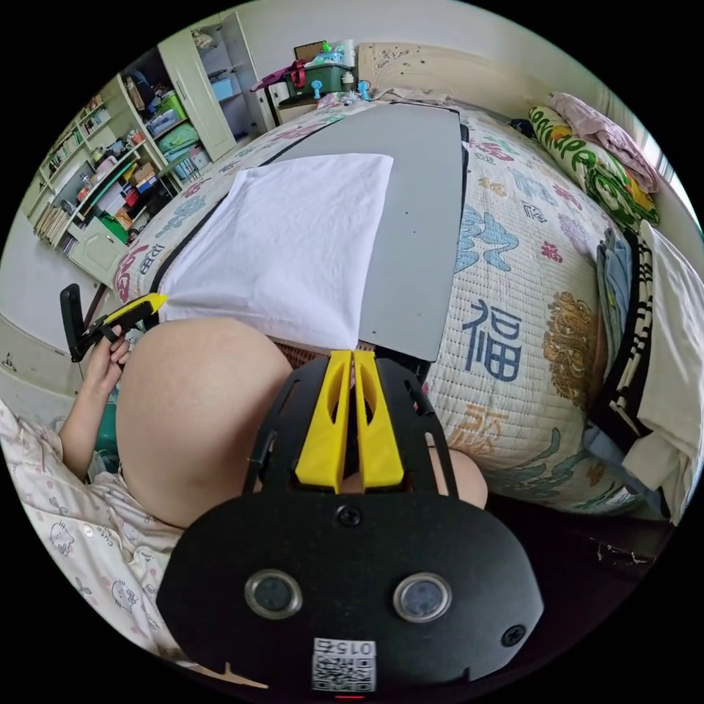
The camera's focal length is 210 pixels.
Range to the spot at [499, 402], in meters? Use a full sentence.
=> In camera coordinates, the spot at [499, 402] has a depth of 0.311 m.
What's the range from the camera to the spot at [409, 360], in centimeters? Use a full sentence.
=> From the viewpoint of this photo, the spot at [409, 360] is 32.3 cm away.
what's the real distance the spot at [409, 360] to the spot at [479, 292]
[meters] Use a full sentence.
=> The distance separating the spot at [409, 360] and the spot at [479, 292] is roughly 0.210 m.
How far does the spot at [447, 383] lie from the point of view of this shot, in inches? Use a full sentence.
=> Along the camera's viewing axis, the spot at [447, 383] is 12.8 in out.
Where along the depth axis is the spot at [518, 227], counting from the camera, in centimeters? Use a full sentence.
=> The distance between the lens and the spot at [518, 227] is 41.5 cm.
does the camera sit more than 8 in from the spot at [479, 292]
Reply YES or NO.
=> YES
